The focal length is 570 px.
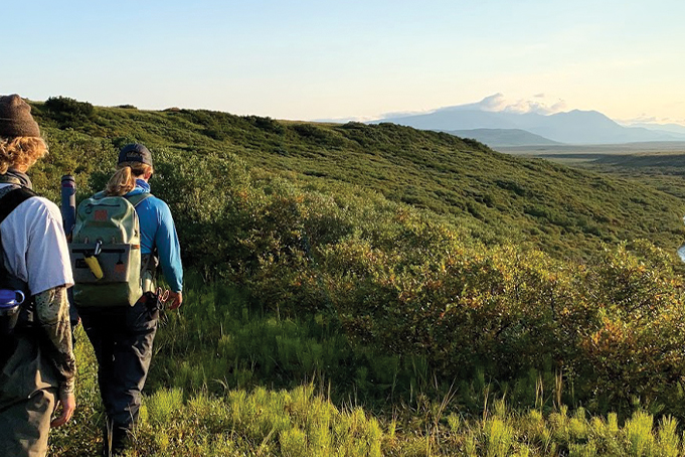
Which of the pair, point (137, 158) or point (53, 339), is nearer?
point (53, 339)

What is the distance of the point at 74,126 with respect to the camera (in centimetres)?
3638

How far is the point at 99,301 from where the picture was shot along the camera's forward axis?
171 inches

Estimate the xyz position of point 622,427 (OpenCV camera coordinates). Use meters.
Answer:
(3.10, 2.20, 6.03)

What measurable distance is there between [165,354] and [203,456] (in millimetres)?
3379

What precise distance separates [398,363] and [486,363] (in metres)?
1.22

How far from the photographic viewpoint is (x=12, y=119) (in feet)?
10.8

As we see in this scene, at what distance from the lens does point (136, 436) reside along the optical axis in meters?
4.59

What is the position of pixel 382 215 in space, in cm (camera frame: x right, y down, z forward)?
(124, -37, 1683)

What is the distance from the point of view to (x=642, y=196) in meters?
55.9

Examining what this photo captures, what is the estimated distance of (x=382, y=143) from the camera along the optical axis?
54.8 meters

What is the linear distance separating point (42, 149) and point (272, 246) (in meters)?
7.93

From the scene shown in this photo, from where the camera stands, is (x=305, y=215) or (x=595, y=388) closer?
(x=595, y=388)

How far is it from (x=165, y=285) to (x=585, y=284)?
6.49 metres

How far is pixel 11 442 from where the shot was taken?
125 inches

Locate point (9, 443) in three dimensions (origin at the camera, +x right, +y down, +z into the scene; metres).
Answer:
(-1.74, 1.13, 3.17)

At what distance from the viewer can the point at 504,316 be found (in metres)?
7.85

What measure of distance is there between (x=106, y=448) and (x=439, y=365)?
433cm

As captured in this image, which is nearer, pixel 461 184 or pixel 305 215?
pixel 305 215

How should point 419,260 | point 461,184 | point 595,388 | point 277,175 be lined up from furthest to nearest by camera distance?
1. point 461,184
2. point 277,175
3. point 419,260
4. point 595,388

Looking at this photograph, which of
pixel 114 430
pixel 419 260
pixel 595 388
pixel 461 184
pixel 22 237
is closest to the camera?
pixel 22 237

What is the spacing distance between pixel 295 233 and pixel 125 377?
727 cm

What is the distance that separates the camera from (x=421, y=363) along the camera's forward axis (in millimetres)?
7483
